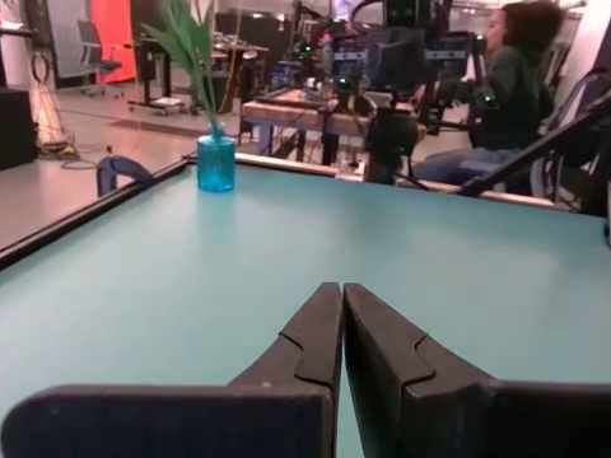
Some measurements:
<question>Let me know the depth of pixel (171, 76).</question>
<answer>Pixel (171, 76) sits about 562.6 cm away.</answer>
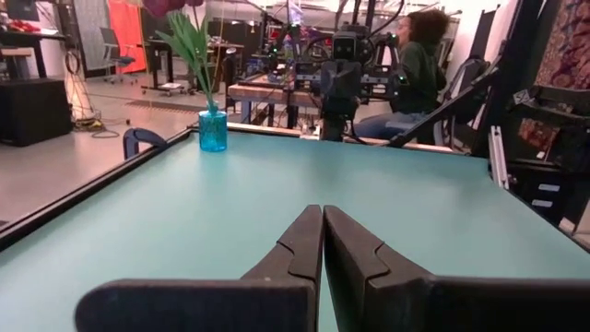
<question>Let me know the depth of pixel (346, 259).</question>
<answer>Pixel (346, 259) sits about 7.5 cm away.</answer>
